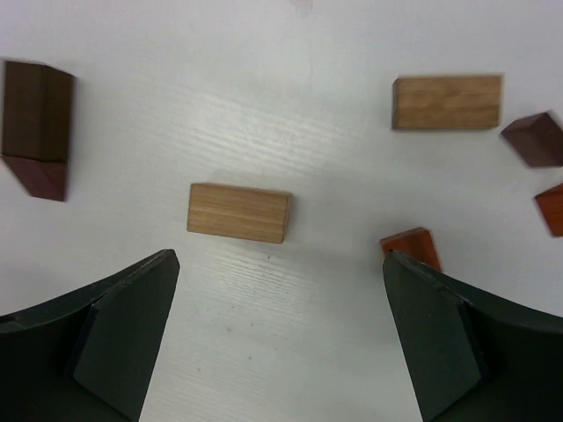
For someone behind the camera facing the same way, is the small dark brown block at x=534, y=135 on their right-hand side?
Yes.
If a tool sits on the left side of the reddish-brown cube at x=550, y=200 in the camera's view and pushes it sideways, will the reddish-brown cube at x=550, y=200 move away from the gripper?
Yes.
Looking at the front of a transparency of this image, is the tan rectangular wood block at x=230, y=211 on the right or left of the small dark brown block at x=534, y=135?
Left.
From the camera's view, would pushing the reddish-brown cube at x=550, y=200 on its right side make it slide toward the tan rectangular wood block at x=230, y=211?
Yes.
